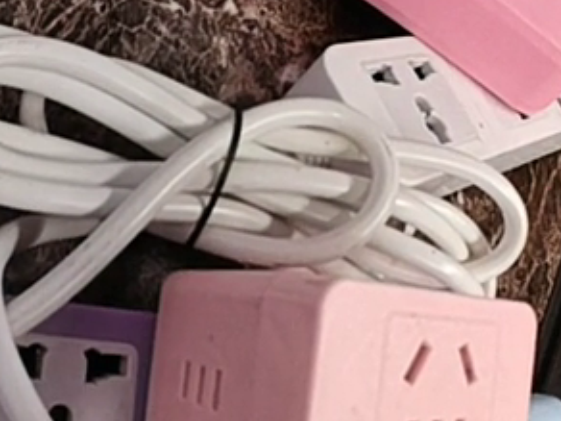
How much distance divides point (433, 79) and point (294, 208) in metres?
0.077

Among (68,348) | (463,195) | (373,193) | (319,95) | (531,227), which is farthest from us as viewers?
(531,227)

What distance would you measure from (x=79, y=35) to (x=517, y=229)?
13.6 cm

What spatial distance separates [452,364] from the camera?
0.114 m

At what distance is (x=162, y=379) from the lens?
0.442 ft

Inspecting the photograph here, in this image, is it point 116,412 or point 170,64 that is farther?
point 170,64

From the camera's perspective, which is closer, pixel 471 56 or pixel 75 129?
pixel 75 129

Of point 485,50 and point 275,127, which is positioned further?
point 485,50

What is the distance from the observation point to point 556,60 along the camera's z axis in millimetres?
200

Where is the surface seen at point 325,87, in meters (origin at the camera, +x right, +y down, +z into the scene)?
(0.013, -0.035, 0.186)

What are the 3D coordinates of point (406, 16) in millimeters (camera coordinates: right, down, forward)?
(41, -63, 207)

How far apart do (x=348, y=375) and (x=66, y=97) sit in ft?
0.285

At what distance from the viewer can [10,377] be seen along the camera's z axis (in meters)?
0.108

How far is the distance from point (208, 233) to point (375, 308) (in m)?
0.060

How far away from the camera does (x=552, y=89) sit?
21.0 cm

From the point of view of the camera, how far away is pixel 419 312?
0.110 m

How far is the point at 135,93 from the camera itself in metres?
0.145

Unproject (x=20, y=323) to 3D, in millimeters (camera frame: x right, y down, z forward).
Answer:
(-51, 22, 121)

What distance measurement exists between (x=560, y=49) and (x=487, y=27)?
1.01 inches

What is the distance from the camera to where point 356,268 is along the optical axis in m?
0.166

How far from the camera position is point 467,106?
0.208 metres

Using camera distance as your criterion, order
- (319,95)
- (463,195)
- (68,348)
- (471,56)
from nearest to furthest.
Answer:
(68,348)
(319,95)
(471,56)
(463,195)

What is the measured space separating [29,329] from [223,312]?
0.045m
